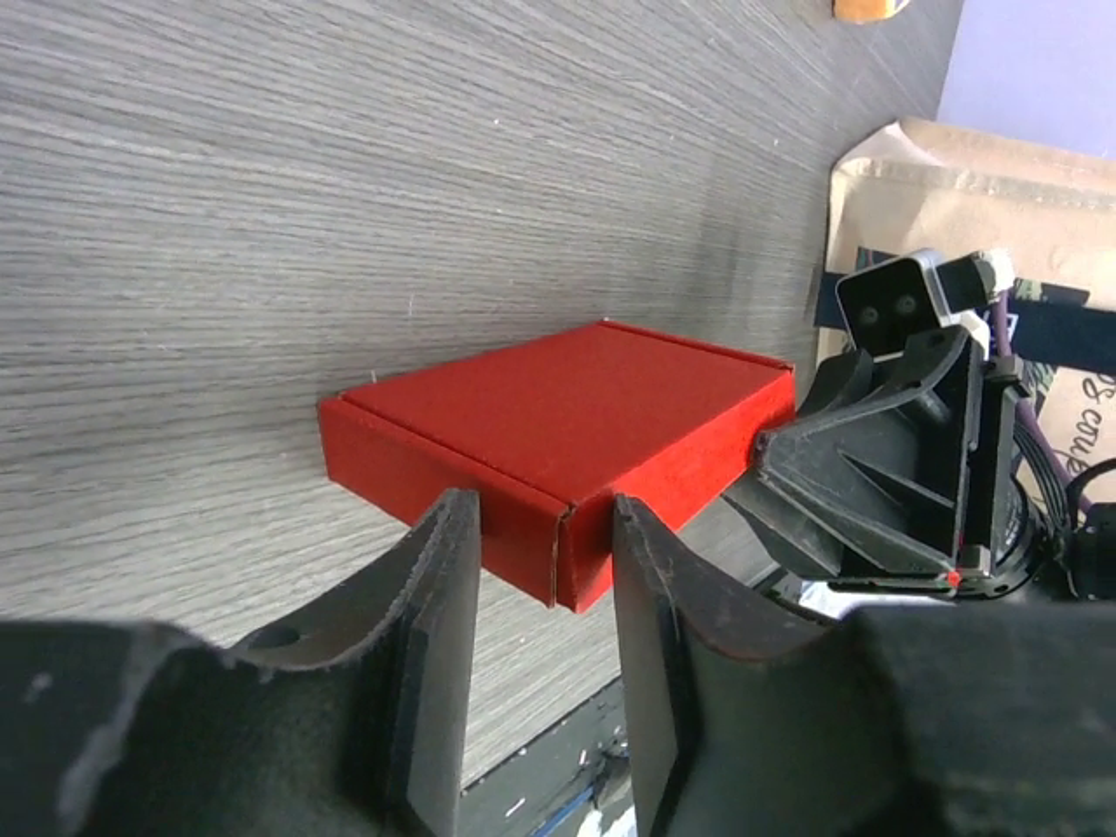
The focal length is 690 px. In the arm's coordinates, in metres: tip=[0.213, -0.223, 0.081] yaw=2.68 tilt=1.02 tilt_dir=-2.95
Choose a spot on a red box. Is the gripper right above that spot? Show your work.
Red box: at (564, 422)
Where the gripper would land: (345, 438)
Error right in the image ~ 0.024 m
Error up in the image ~ 0.011 m
Image right, in the arm's axes = (cos(yaw), sin(yaw)) = (cos(2.68), sin(2.68)) = (-0.895, 0.445)
Image up, in the arm's axes = (-sin(yaw), cos(yaw)) = (-0.445, -0.895)
Move = error right * image right + error up * image up = 0.024 * (-0.895, 0.445) + 0.011 * (-0.445, -0.895) = (-0.026, 0.001) m
New position = tip + move = (0.213, -0.223) + (-0.026, 0.001) = (0.187, -0.222) m
Distance to move = sqrt((-0.026)**2 + 0.001**2) = 0.026 m
Lined up (within 0.02 m)? 0.026 >= 0.02, so no
